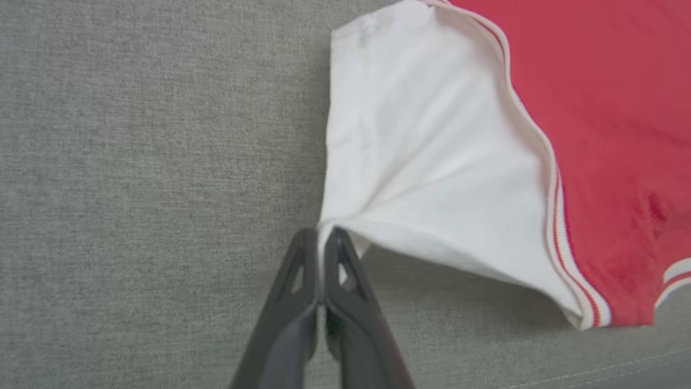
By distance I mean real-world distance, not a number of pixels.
Going straight from point (87,50) to point (190,104) covers 4.2cm.
From the camera's viewpoint, the farther of point (91,98) and point (321,246) is point (91,98).
In the real scene, point (321,246) and point (575,23) are separated by 25.2cm, point to point.
The photo places point (190,104) at a depth of 15.0cm.
Seen from the camera, point (563,278) lies at a depth of 17.4cm.
In the depth comparison of point (575,23) and point (87,50), the closer one is point (87,50).
